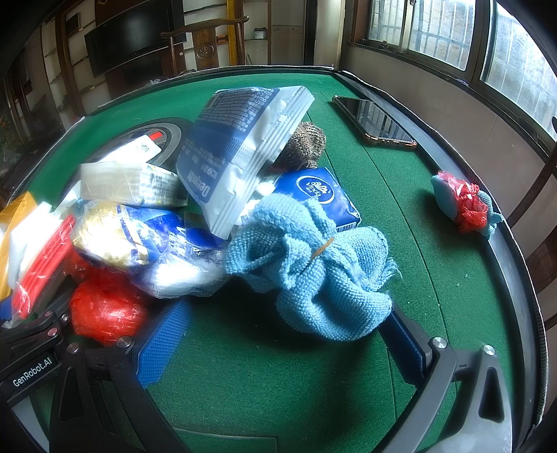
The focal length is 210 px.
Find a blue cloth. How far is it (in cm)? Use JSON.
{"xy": [329, 296], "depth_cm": 7.3}
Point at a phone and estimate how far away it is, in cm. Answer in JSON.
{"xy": [379, 129], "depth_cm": 21.6}
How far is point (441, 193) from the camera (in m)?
0.144
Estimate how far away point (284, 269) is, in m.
0.069
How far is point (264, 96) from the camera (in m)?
0.079
